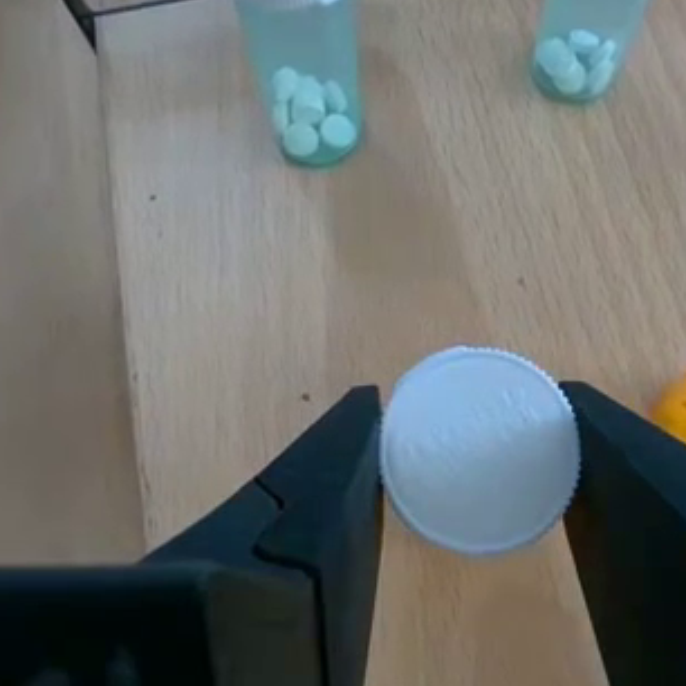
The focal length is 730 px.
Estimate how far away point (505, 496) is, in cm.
8.8
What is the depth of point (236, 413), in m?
0.156
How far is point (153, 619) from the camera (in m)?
0.035
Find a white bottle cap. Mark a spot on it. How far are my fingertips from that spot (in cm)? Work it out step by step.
Where the fingertips would meet: pixel (477, 413), depth: about 10.9 cm
White bottle cap: pixel (478, 420), depth: about 9.2 cm
Ahead = object depth - fingertip depth = 9.2 - 10.9 = -1.7 cm
Right of the fingertips: about -0.1 cm
Down from the fingertips: about -0.2 cm
Distance = sqrt(ahead^2 + right^2 + down^2) = sqrt((-1.7)^2 + (-0.1)^2 + (-0.2)^2) = 1.7 cm
